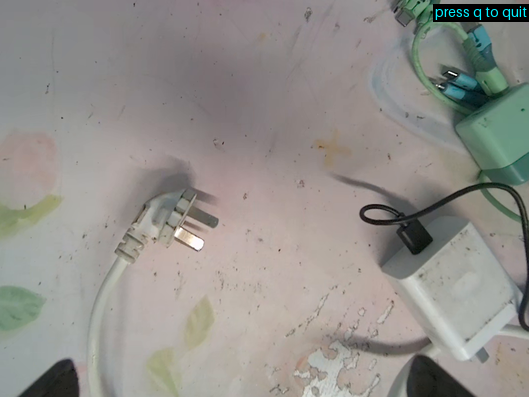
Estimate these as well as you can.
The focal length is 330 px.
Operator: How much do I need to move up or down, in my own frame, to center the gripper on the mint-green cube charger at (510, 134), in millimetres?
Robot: Offset is 20 mm up.
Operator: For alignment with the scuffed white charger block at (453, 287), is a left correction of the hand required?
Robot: nope
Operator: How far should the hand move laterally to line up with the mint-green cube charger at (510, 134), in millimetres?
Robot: I'd say 165 mm right.
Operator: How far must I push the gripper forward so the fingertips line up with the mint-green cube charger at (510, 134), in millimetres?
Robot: About 127 mm along the axis.
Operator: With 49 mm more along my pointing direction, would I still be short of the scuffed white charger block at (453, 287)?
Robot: yep
